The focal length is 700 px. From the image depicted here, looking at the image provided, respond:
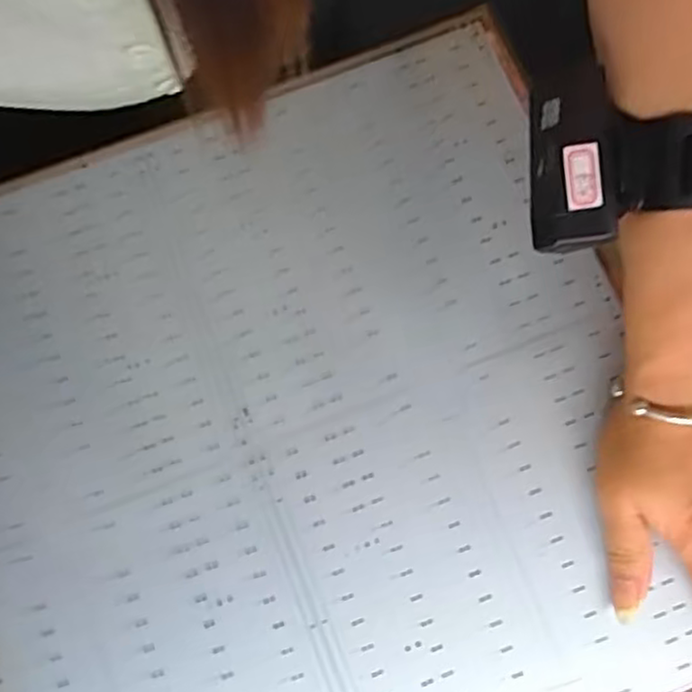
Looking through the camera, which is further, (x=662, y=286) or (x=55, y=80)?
(x=55, y=80)

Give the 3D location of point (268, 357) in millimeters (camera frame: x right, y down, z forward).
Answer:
(-40, 11, 403)

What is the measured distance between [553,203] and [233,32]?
0.139m

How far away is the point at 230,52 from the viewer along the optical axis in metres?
0.276

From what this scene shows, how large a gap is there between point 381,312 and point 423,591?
0.158m

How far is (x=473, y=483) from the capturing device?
1.182 feet

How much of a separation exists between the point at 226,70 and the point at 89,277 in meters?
0.189

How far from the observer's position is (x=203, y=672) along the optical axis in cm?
34.0

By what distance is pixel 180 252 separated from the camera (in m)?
0.435

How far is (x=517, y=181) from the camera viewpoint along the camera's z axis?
425 millimetres

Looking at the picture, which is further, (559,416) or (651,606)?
(559,416)

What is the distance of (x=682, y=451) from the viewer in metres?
0.312

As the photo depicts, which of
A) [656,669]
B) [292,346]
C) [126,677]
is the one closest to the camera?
[656,669]

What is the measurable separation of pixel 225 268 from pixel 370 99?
13.7 cm

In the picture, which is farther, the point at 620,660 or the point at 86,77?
the point at 86,77

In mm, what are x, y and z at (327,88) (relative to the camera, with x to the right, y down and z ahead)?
(-6, -147, 467)

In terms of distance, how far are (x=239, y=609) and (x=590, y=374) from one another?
22.7cm

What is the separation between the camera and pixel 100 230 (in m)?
0.447

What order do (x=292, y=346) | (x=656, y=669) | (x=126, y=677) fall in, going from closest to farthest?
(x=656, y=669), (x=126, y=677), (x=292, y=346)

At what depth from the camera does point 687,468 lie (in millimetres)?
310

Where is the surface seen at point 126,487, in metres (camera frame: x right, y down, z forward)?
(-0.115, 0.080, 0.383)

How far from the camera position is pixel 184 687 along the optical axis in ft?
1.110
